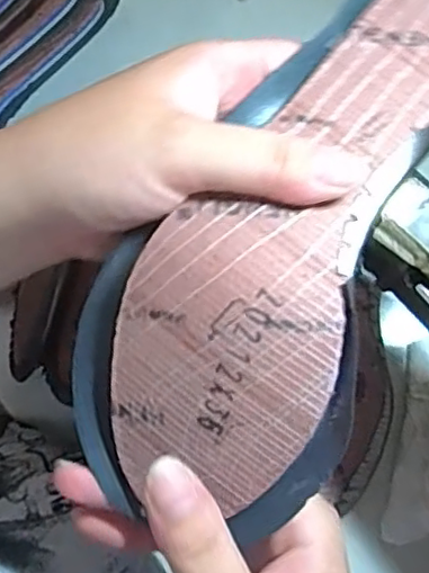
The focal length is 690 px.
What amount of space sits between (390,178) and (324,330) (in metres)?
0.059

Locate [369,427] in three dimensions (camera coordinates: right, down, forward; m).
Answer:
(0.090, 0.081, 0.394)

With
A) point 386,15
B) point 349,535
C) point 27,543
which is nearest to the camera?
point 386,15

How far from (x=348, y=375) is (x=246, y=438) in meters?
0.041

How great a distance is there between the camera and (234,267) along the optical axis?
0.222m

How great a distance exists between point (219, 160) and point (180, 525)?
4.47 inches

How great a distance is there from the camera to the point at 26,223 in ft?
0.792

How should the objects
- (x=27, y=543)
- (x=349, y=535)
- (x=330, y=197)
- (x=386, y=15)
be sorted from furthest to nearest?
(x=349, y=535) > (x=27, y=543) > (x=386, y=15) > (x=330, y=197)

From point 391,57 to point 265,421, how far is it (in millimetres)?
137

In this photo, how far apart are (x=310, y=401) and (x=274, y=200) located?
0.216 ft

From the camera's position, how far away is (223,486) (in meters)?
0.241

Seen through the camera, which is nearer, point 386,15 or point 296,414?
point 296,414

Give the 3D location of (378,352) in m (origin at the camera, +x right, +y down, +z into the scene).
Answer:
(0.095, 0.038, 0.393)

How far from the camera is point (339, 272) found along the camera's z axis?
0.219m

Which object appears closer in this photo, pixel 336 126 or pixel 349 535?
pixel 336 126

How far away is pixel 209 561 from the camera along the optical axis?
21.8 centimetres

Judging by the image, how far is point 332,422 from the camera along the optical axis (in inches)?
8.83

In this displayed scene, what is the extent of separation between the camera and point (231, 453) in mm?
235

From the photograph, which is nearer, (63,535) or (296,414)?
(296,414)

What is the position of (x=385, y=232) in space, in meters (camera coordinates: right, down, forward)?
(0.066, -0.021, 0.257)

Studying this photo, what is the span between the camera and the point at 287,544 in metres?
0.238

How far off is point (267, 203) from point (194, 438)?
8.4cm

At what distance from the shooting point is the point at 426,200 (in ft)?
0.830
